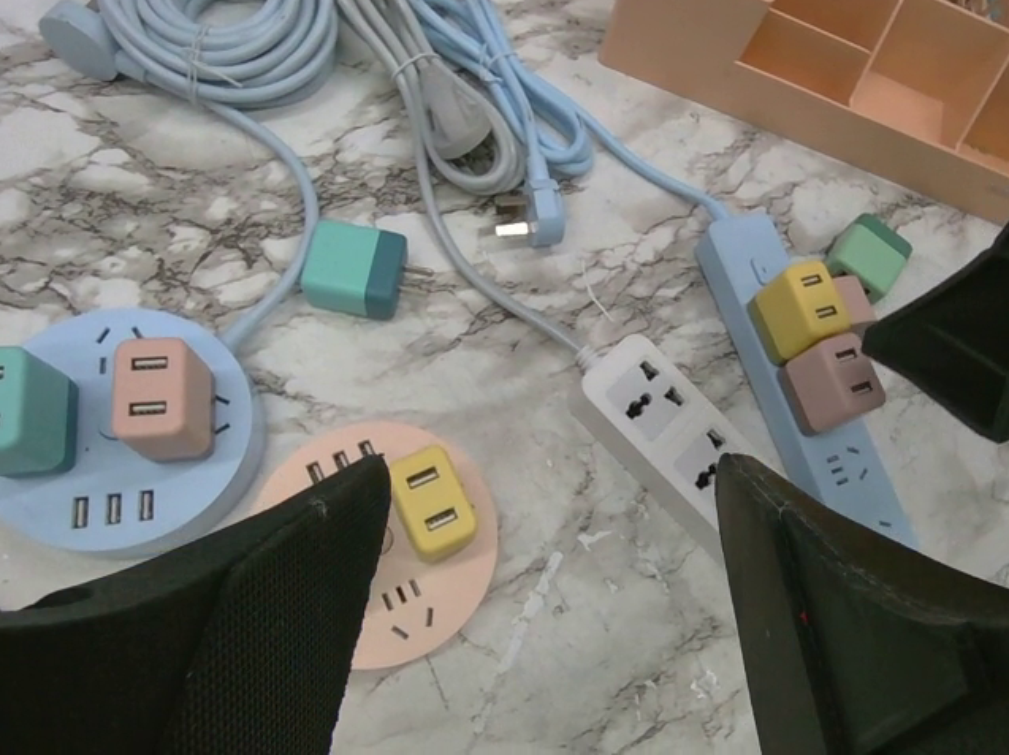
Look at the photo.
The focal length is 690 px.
> If the teal plug at (8,394) gets towed away from the middle of the image, which side goes first, left or right?
left
> From the camera's view, does putting your hand on the right side of the yellow plug at (433,502) and pushing move the yellow plug at (433,502) toward the white power strip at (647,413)?
no
> Would moving the yellow plug at (433,502) leftward in the camera view bring it horizontally closer to the white power strip?
no
